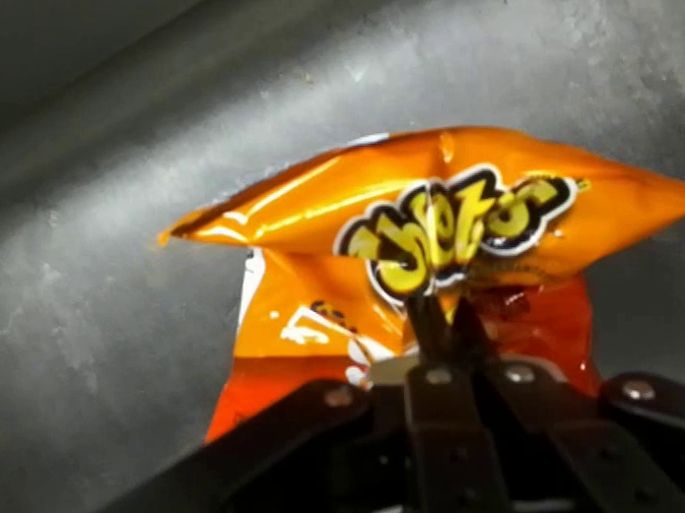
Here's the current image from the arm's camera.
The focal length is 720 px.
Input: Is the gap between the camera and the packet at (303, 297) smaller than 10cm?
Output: No.
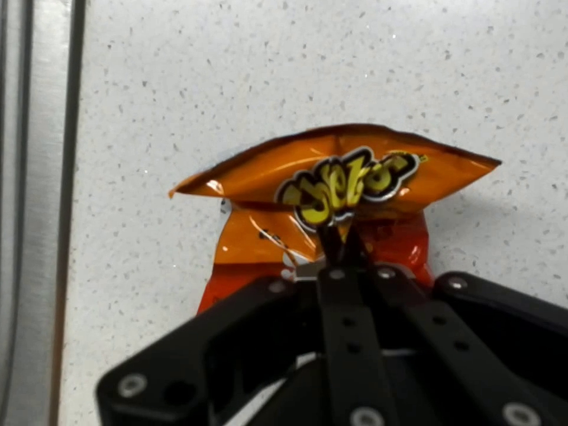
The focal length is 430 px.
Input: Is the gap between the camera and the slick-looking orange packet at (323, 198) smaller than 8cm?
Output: No.
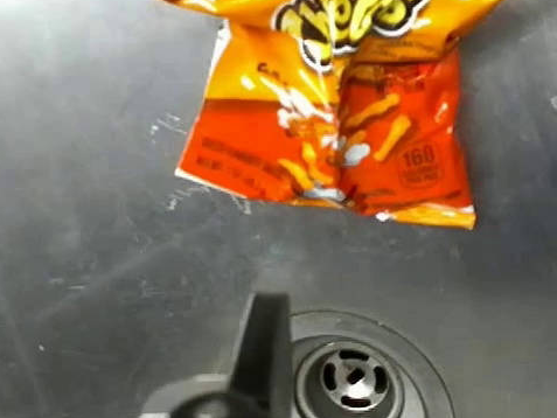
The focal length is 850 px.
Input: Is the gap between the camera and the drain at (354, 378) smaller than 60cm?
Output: Yes.
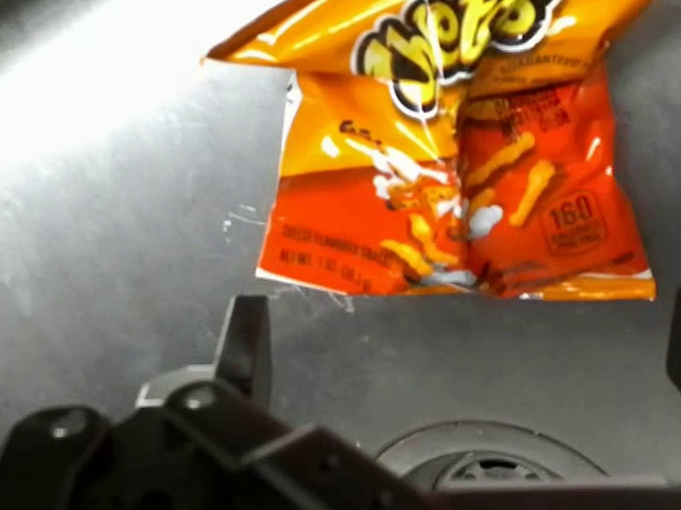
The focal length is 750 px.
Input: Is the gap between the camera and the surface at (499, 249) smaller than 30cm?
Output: Yes.
